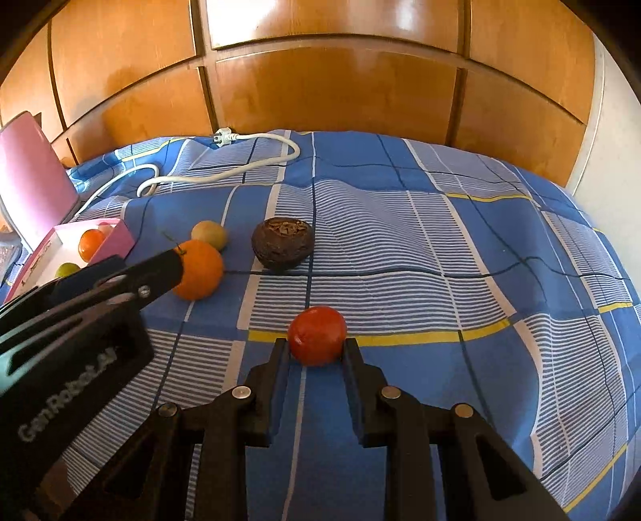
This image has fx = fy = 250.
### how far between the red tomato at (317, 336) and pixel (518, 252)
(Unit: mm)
about 186 mm

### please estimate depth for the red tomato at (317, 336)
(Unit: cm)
about 11 cm

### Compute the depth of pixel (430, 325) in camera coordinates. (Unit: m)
about 0.13 m

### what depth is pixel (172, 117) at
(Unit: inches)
about 12 in

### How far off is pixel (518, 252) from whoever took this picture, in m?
about 0.16 m

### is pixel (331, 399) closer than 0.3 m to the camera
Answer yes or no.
yes

